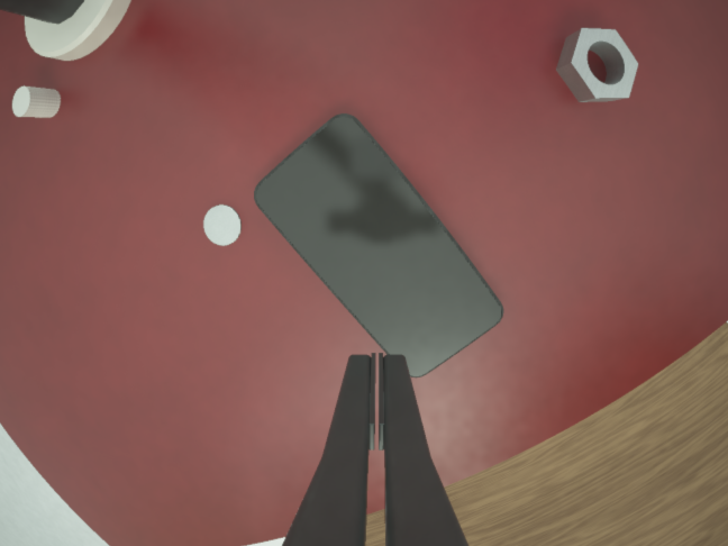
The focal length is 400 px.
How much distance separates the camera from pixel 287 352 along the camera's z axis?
0.780 feet

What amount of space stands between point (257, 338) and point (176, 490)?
0.18 m

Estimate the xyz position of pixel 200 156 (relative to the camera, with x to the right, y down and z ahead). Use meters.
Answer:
(-0.092, -0.066, 0.207)

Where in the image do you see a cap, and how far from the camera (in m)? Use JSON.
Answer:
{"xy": [36, 102], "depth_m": 0.176}

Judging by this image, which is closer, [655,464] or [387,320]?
[387,320]

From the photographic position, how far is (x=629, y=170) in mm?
196

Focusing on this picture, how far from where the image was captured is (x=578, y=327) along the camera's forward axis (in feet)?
0.74

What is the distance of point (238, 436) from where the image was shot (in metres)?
0.26

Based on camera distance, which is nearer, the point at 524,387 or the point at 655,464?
the point at 524,387

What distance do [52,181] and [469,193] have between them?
0.27 m

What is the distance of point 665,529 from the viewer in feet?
1.11

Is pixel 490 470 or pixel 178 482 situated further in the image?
pixel 490 470

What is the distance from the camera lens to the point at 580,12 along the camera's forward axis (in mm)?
172

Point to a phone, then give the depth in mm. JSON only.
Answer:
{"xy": [378, 245], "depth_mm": 208}

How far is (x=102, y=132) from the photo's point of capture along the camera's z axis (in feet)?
0.67

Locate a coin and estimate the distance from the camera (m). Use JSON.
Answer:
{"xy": [223, 225], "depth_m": 0.215}

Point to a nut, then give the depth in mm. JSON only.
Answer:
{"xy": [611, 58], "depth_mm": 170}

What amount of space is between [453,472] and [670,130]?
274 millimetres

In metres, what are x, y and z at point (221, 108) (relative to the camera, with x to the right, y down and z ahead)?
(-0.078, -0.091, 0.199)

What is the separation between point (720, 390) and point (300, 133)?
0.72 m

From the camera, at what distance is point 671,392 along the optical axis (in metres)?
0.53
